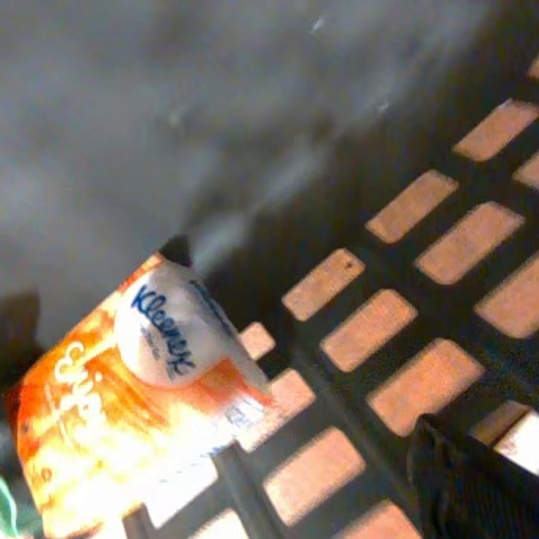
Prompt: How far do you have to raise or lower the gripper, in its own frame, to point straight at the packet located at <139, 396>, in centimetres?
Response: 2.3 down

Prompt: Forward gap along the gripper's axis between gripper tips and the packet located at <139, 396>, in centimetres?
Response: 4.1

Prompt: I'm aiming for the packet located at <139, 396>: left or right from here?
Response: left

